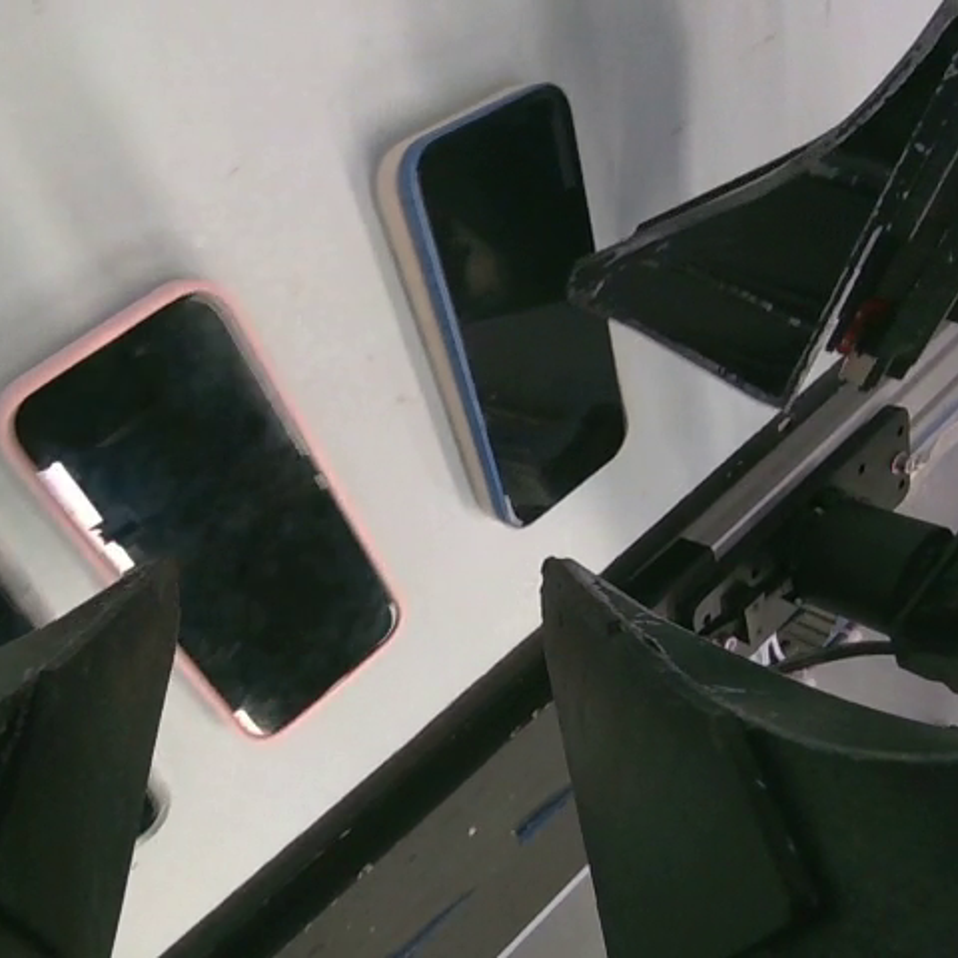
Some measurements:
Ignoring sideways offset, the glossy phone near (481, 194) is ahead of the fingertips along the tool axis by fifteen centimetres.
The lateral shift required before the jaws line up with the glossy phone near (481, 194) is four centimetres right.
